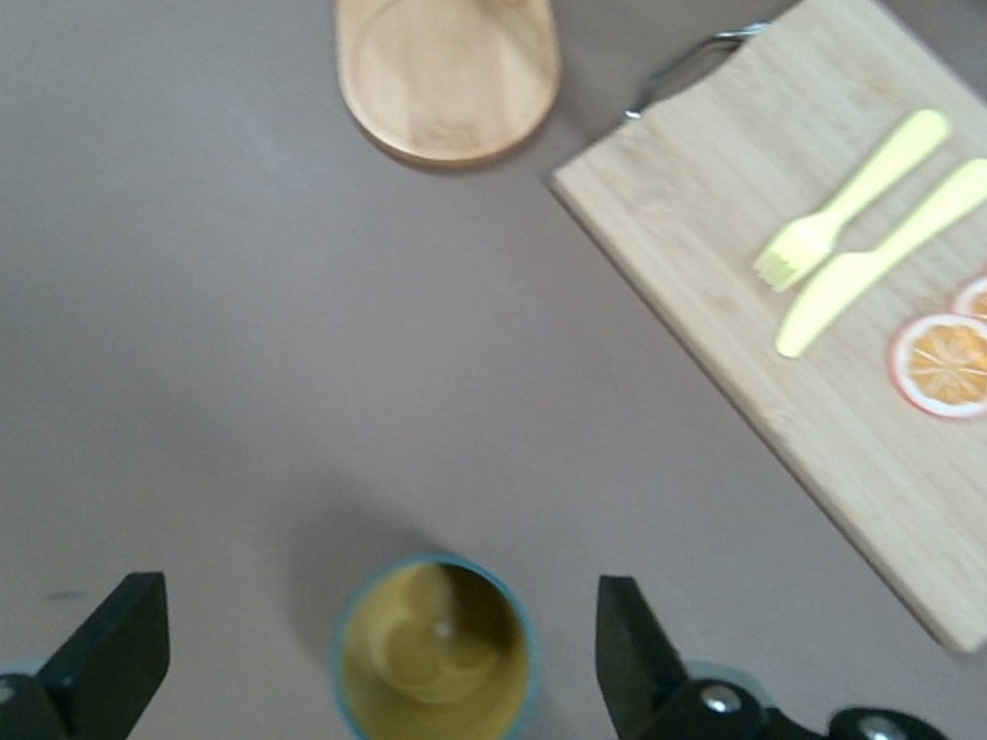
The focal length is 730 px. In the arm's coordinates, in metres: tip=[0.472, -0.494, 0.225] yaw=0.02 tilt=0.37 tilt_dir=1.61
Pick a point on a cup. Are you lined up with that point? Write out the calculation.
Cup: pixel (436, 652)
Spot straight below the gripper: (415, 578)
Offset right in the picture ≈ 0.010 m
Offset up in the picture ≈ -0.034 m
Picture right, in the arm's axes = (cos(yaw), sin(yaw)) = (cos(0.02), sin(0.02)) = (1.000, 0.020)
Picture up, in the arm's axes = (-sin(yaw), cos(yaw)) = (-0.020, 1.000)
Move = offset right * picture right + offset up * picture up = 0.010 * (1.000, 0.020) + (-0.034) * (-0.020, 1.000) = (0.011, -0.034) m
New position = tip + move = (0.472, -0.494) + (0.011, -0.034) = (0.483, -0.528) m
Distance to move = sqrt(0.011^2 + (-0.034)^2) = 0.036 m
Lined up (within 0.02 m)? 0.036 >= 0.02, so no
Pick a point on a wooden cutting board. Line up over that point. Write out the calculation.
Wooden cutting board: pixel (449, 55)
Spot straight below the gripper: (415, 578)
Offset right in the picture ≈ 0.025 m
Offset up in the picture ≈ 0.316 m
Picture right, in the arm's axes = (cos(yaw), sin(yaw)) = (cos(0.02), sin(0.02)) = (1.000, 0.020)
Picture up, in the arm's axes = (-sin(yaw), cos(yaw)) = (-0.020, 1.000)
Move = offset right * picture right + offset up * picture up = 0.025 * (1.000, 0.020) + 0.316 * (-0.020, 1.000) = (0.019, 0.317) m
New position = tip + move = (0.472, -0.494) + (0.019, 0.317) = (0.491, -0.177) m
Distance to move = sqrt(0.019^2 + 0.317^2) = 0.318 m
Lined up before moving (within 0.02 m)? 0.318 >= 0.02, so no
